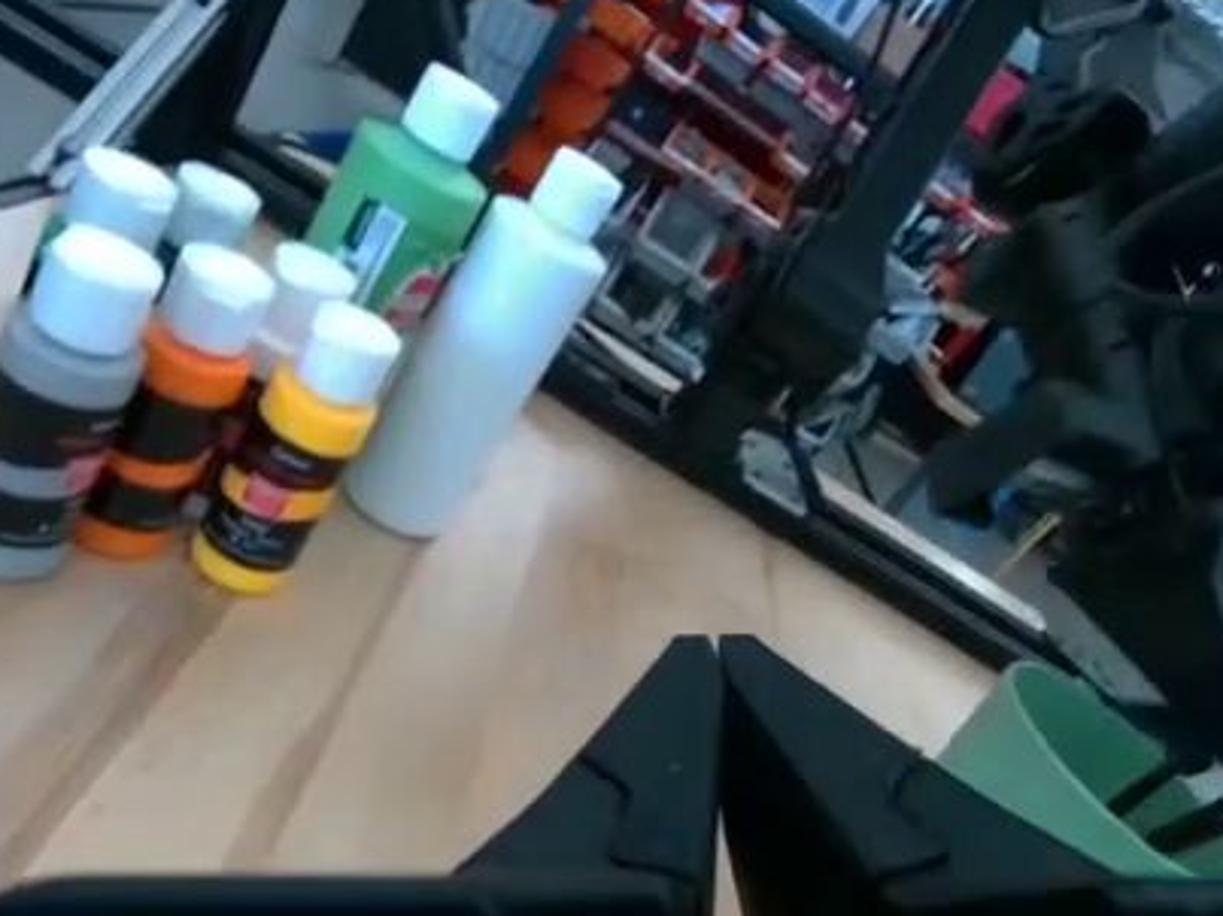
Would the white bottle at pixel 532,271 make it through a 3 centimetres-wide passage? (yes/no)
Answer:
no
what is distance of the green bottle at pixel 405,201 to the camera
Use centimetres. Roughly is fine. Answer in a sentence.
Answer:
The distance between the lens and the green bottle at pixel 405,201 is 33 centimetres.
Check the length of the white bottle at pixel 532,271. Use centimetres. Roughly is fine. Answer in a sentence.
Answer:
Measured end to end, the white bottle at pixel 532,271 is approximately 16 centimetres.
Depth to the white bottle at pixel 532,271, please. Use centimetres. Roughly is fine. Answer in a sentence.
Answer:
The white bottle at pixel 532,271 has a depth from the camera of 35 centimetres.
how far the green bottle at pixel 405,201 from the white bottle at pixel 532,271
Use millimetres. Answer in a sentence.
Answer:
The estimated distance from the white bottle at pixel 532,271 to the green bottle at pixel 405,201 is 50 millimetres.
